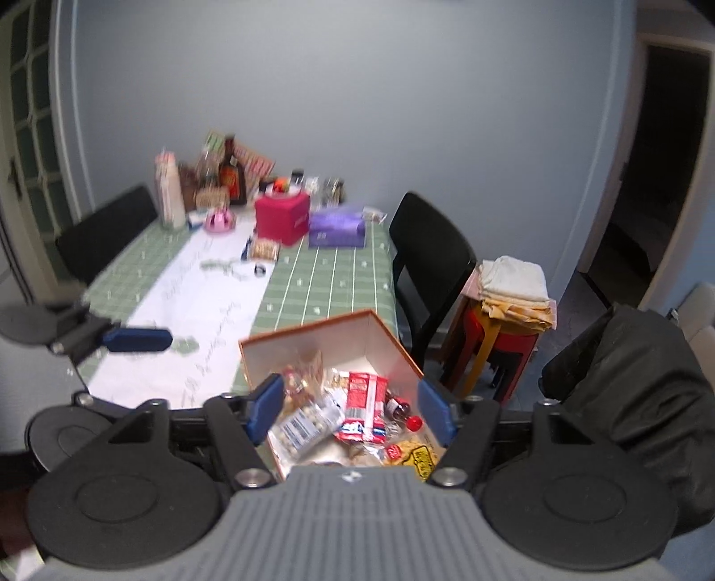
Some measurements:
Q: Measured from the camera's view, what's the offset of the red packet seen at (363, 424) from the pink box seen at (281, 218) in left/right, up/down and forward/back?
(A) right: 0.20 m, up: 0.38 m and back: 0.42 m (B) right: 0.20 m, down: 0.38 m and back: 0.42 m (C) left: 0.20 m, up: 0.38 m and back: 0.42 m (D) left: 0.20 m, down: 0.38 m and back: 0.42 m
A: (B)
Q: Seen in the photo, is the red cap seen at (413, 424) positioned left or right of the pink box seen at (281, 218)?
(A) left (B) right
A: (B)
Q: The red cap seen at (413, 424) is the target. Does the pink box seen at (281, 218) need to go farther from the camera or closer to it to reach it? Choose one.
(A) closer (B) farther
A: (A)
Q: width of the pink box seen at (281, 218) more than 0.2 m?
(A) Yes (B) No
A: (B)
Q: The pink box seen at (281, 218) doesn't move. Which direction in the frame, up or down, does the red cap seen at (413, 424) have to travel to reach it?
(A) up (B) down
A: (A)
